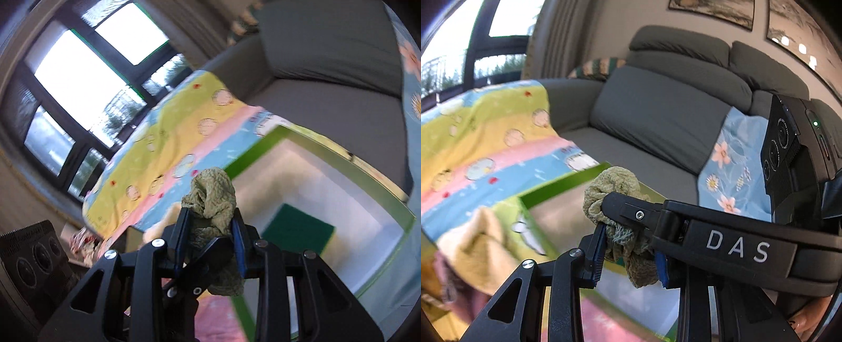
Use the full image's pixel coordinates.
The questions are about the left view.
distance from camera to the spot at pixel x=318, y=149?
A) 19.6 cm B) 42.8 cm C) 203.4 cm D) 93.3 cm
A
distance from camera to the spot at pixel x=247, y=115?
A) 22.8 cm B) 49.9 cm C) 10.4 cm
B
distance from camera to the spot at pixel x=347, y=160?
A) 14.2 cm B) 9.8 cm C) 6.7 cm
A
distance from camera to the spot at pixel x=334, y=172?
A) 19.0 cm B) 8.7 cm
A
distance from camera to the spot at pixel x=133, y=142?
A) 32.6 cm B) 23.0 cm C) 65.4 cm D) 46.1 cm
C
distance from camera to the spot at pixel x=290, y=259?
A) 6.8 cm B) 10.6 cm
A
